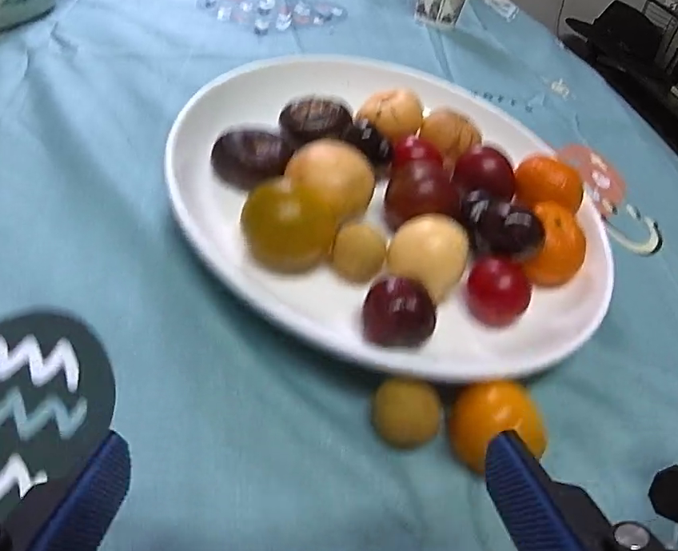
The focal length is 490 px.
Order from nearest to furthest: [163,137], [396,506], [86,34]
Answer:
[396,506]
[163,137]
[86,34]

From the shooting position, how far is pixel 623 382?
0.782 feet

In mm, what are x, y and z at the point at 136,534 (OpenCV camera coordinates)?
(-68, 88, 140)

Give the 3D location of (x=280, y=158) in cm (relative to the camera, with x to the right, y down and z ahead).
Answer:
(-3.0, -6.0, 24.7)

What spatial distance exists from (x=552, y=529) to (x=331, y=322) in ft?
0.48

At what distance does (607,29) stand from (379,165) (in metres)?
1.26

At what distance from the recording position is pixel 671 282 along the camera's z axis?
31.3cm

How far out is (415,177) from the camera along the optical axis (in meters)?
0.24

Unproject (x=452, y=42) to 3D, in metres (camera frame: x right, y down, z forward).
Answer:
(0.131, -0.265, 0.506)

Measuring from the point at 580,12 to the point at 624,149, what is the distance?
1.14 metres

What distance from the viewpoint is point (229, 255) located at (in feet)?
0.71

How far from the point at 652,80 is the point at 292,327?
1.28 meters

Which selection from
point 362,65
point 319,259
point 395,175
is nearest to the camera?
point 319,259

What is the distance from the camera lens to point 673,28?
1099 millimetres

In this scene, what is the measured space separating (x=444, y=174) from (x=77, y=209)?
192 millimetres

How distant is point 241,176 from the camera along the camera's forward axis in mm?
245

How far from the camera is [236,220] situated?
0.781ft

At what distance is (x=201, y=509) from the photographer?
152 millimetres

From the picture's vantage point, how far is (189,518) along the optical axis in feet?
0.49

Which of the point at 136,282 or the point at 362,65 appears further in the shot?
the point at 362,65

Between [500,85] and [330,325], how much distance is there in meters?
0.37

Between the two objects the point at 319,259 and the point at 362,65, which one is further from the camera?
the point at 362,65

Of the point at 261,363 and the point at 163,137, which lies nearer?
the point at 261,363
